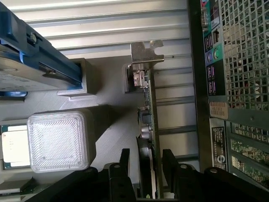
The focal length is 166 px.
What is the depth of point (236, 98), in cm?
15.2
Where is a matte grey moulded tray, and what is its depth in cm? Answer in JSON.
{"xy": [111, 90], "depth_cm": 21.8}
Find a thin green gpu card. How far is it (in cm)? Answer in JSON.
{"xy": [150, 105], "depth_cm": 13.8}
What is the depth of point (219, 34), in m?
0.168
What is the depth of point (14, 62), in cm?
9.2
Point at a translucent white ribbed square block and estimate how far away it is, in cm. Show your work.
Pixel: (59, 141)
Edges: (60, 110), (66, 170)
Apparent span = sqrt((66 - 60)^2 + (170 - 110)^2) = 60 px
Real span: about 2.8 cm
Depth = focal length * real span / apparent span = 166 * 2.8 / 60 = 7.7 cm
